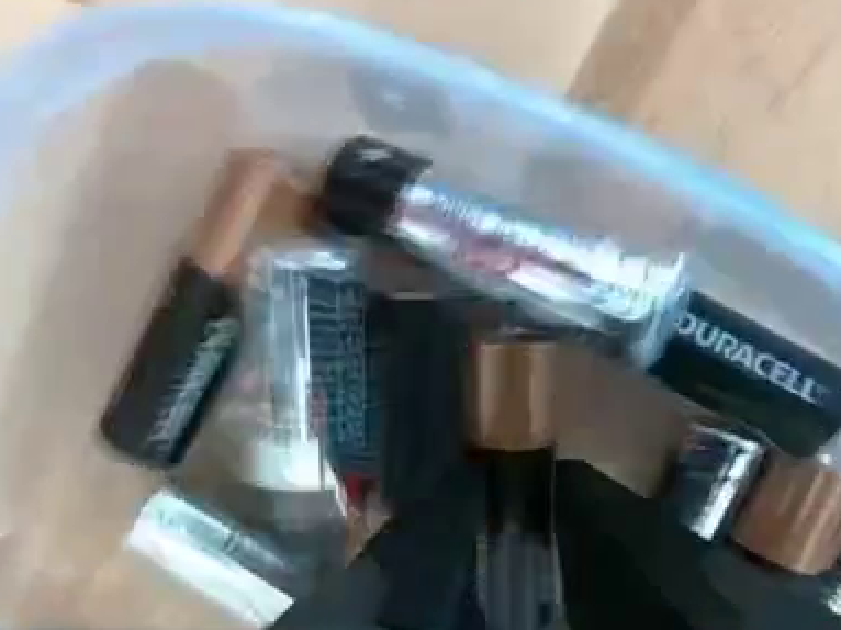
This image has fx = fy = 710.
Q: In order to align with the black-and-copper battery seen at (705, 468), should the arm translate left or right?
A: right
